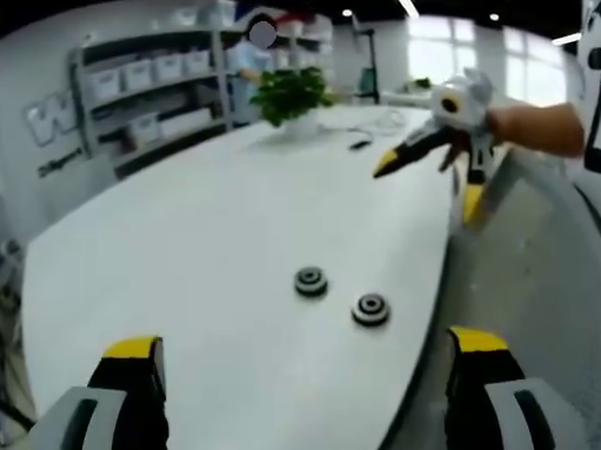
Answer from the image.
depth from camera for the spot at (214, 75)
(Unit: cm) 214.5
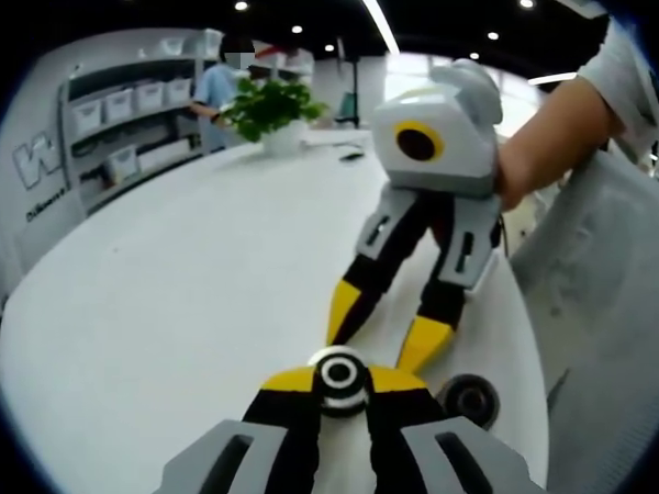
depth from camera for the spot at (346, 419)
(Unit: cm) 10.8
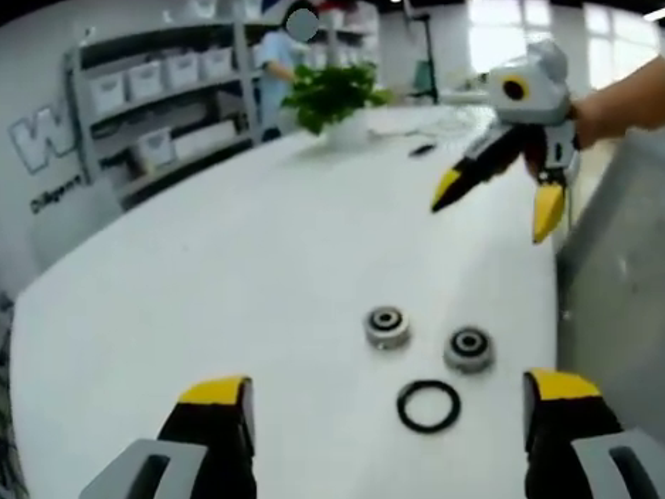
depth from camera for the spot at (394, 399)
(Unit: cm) 21.1
